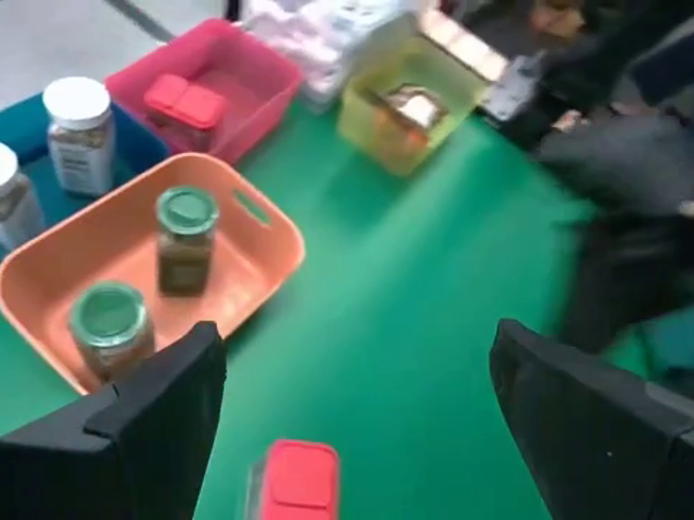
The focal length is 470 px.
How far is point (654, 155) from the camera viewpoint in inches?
6.58

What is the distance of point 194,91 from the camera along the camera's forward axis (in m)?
0.438

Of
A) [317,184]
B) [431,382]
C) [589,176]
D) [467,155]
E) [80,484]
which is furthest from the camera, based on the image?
[467,155]

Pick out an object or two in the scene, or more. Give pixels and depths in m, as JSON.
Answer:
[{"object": "block", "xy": [300, 477], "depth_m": 0.300}]

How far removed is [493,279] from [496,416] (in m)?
0.162

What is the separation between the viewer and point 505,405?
100 mm

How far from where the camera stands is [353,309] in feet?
1.560

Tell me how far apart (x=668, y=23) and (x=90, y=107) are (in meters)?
0.565

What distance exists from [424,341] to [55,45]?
1.840 ft

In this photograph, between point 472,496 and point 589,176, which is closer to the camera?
point 589,176

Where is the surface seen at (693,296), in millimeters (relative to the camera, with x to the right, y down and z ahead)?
(122, 13, 173)

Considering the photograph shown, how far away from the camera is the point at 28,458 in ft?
0.135

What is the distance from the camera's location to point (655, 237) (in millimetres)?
178

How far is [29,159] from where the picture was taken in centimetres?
42.6

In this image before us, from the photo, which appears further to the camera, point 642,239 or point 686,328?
point 686,328

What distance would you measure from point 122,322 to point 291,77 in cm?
36.2

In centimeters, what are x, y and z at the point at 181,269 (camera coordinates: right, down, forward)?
(-13.4, 0.8, 37.0)

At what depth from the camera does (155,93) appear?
0.421 m
